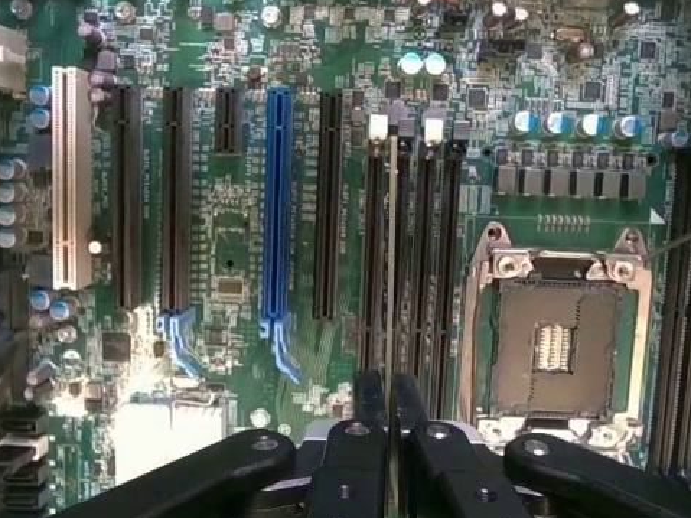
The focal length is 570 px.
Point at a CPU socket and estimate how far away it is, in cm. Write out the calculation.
Location: (566, 335)
Opposite edges: (463, 330), (646, 341)
Apparent size = sqrt((646 - 463)^2 + (341 - 330)^2) = 183 px
True size: about 7.6 cm
Depth = focal length * true size / apparent size = 570 * 7.6 / 183 = 23.7 cm
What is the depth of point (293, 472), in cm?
10.3
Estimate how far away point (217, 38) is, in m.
0.223
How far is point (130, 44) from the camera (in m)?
0.223
